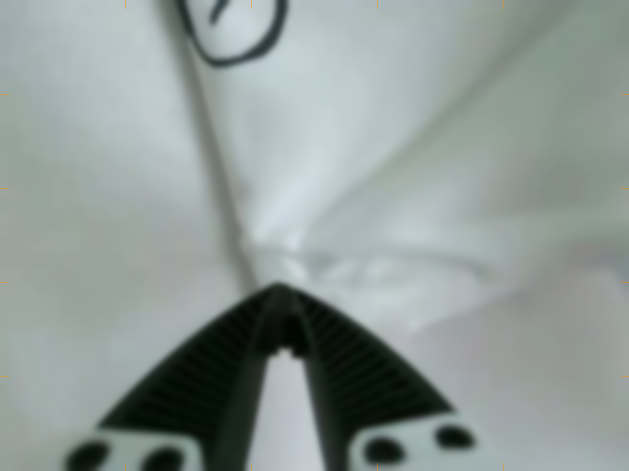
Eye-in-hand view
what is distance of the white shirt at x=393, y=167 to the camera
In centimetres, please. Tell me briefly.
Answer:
14.5 cm, roughly.
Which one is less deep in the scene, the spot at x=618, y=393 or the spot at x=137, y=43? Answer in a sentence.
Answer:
The spot at x=137, y=43 is in front.
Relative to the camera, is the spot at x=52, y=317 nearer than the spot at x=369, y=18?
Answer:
No.
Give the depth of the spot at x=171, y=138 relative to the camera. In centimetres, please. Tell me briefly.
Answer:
About 14.4 cm.
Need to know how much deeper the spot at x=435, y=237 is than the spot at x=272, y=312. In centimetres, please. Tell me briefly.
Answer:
by 3.0 cm
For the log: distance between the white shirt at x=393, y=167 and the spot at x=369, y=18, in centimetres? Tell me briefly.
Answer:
About 4.6 cm apart.
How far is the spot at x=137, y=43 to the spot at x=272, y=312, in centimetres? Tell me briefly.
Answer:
Around 9.4 cm, point to point.
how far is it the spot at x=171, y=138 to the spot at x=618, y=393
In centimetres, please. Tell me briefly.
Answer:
Somewhere around 18.3 cm.
